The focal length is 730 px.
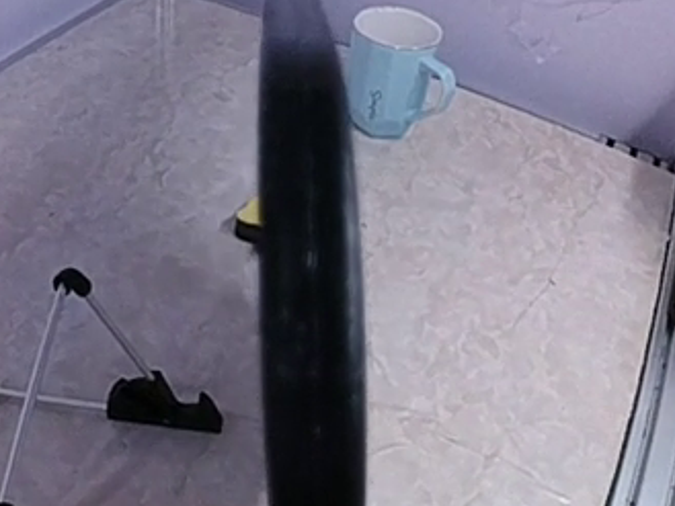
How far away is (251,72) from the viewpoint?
771 millimetres

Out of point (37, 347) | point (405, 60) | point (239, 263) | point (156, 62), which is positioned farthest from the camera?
point (156, 62)

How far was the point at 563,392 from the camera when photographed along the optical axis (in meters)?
0.517

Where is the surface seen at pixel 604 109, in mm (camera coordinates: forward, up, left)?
(824, 170, -323)

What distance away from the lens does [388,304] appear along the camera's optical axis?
559 mm

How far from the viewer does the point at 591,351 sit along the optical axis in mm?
547

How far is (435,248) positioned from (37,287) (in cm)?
32.5

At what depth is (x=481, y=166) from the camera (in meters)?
0.698

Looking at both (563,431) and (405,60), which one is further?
(405,60)

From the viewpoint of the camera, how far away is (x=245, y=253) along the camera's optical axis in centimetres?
57.9

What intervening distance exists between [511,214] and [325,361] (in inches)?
24.82

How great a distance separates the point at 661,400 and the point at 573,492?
0.119 metres

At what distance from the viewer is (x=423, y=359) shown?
52.4cm

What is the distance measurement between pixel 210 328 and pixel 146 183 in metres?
0.174

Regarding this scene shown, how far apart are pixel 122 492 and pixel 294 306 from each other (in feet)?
1.385

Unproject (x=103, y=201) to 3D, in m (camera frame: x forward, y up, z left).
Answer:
(0.601, 0.043, 0.201)

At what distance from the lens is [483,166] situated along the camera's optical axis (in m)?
0.699

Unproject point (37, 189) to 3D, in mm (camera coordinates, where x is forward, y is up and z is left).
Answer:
(600, 54, 264)

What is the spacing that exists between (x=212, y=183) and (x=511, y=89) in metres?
0.425

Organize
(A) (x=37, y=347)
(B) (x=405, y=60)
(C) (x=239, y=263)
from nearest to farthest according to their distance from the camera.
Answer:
(A) (x=37, y=347)
(C) (x=239, y=263)
(B) (x=405, y=60)

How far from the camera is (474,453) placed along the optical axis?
472 millimetres

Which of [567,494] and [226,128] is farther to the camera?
[226,128]

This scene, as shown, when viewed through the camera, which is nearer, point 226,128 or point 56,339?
point 56,339
